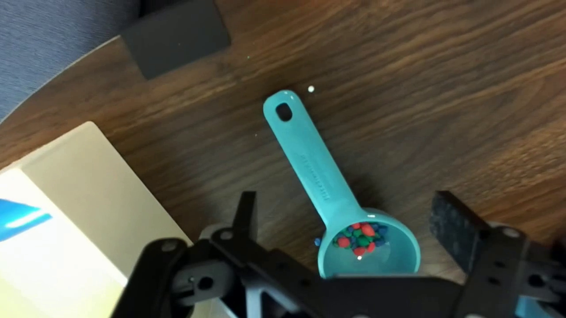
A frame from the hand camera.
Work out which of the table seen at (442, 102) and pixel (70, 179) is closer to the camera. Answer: Pixel (70, 179)
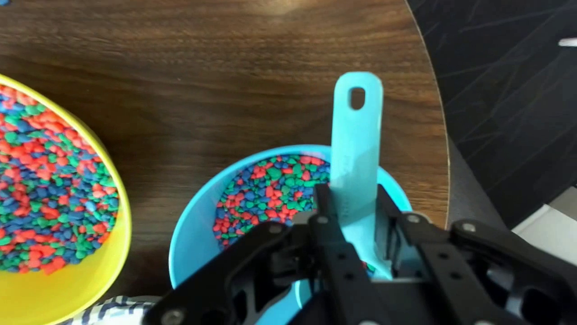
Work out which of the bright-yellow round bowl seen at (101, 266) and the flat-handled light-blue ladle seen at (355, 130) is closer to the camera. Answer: The flat-handled light-blue ladle
